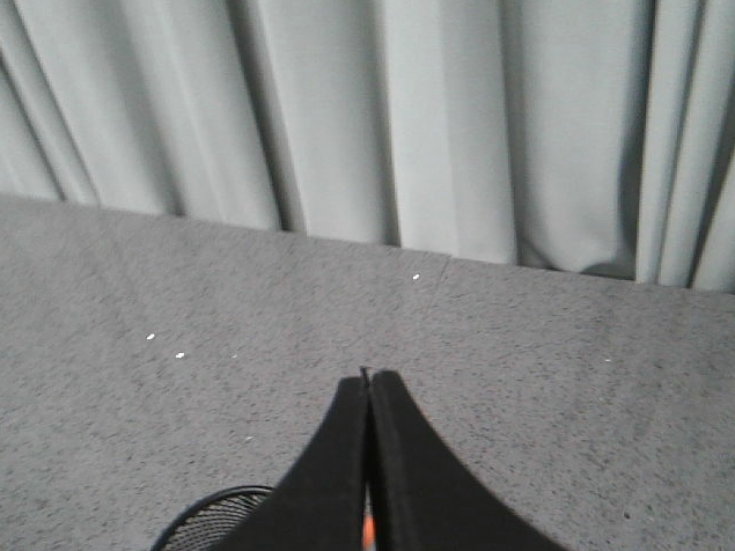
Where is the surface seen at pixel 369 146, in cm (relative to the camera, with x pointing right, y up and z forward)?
(0.2, 13.8, 60.3)

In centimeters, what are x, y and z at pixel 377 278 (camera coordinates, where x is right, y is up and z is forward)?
(1.1, -0.3, 59.8)

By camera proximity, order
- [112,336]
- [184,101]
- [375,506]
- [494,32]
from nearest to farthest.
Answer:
[375,506], [494,32], [112,336], [184,101]

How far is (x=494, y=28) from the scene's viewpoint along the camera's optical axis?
482mm

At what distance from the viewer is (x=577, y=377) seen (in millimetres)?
468

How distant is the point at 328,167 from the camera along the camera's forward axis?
2.039 feet

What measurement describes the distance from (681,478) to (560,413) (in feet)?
0.288

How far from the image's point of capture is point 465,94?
50.7 cm

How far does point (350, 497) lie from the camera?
0.234ft

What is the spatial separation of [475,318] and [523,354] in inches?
2.38

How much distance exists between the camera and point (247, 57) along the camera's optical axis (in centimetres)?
59.8

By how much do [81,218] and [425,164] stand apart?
18.94 inches

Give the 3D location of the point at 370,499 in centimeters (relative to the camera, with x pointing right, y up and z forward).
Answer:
(0.1, -3.7, 9.4)

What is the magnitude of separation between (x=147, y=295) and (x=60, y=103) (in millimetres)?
276

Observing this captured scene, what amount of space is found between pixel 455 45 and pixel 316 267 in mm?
269

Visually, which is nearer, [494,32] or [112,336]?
[494,32]

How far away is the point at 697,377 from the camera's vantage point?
456 millimetres

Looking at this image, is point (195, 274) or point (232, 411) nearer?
point (232, 411)

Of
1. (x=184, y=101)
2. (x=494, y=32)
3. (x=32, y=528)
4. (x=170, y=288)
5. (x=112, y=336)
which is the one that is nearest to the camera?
(x=32, y=528)

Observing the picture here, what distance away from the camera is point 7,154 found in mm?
788

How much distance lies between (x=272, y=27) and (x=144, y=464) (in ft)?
1.305

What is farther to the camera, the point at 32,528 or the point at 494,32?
the point at 494,32

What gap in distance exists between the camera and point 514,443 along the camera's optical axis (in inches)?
16.67
